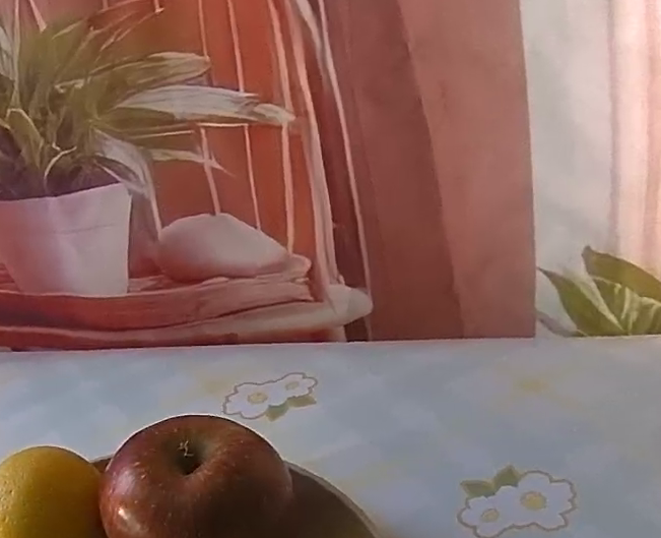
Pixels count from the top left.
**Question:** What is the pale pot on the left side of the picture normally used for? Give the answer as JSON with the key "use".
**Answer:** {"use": "holding a growing plant"}

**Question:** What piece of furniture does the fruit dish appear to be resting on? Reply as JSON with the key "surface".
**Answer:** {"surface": "table"}

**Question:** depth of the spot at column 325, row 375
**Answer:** 39.0 centimeters

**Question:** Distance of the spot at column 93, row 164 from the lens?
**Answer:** 51.3 centimeters

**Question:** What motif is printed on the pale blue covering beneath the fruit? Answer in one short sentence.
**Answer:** It has white flowers with yellow centers and green leaves.

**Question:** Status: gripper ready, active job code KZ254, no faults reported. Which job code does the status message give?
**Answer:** Job code KZ254

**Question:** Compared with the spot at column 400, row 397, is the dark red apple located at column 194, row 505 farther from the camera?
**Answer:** no

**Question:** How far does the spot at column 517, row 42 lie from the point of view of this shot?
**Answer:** 43.3 centimeters

